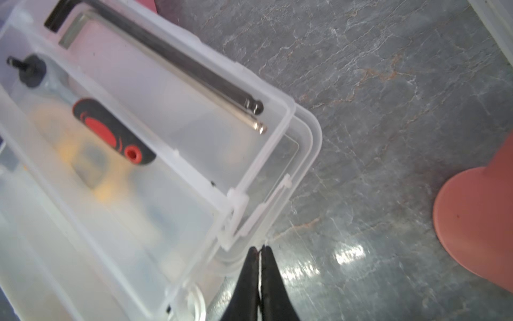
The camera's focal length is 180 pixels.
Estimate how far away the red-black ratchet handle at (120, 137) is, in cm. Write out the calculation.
Physical size ~ 6.0 cm
Edges: (77, 101), (150, 162)
Size in the image = sqrt((150 - 77)**2 + (162 - 101)**2) = 95 px
Depth = focal length * physical size / size in the image = 180 * 6.0 / 95 = 11.4 cm
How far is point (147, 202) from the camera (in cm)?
11.8
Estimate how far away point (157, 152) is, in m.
0.10
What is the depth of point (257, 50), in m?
0.24
